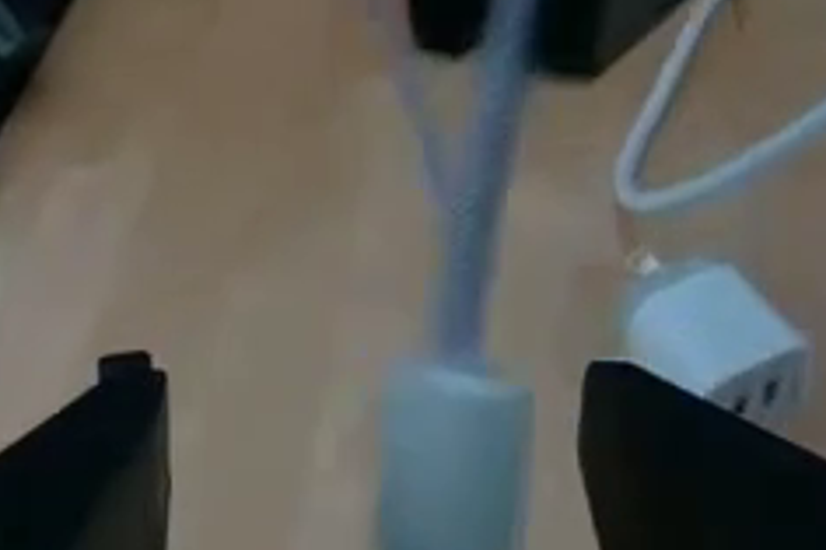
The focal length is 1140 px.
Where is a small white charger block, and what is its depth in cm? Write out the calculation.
Position in the image: (712, 338)
Edges: (630, 289), (808, 378)
Size in pixels = sqrt((808 - 630)**2 + (378 - 289)**2) = 199 px
True size ~ 5.2 cm
Distance = focal length * true size / size in pixels = 1140 * 5.2 / 199 = 29.8 cm
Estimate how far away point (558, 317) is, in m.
0.341
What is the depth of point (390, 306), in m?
0.361
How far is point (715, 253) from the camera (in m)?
0.343
